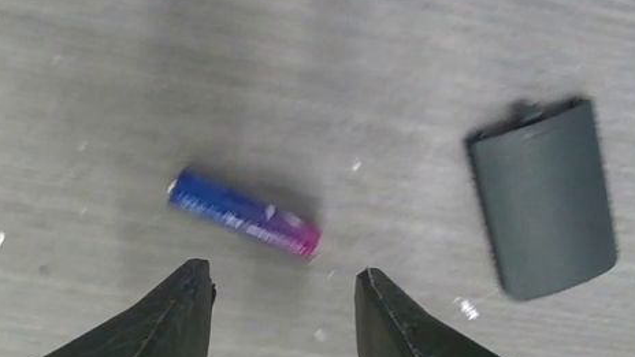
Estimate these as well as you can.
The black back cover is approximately 3.9 centimeters in width.
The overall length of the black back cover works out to 6.0 centimeters.
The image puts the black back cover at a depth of 17.7 centimeters.
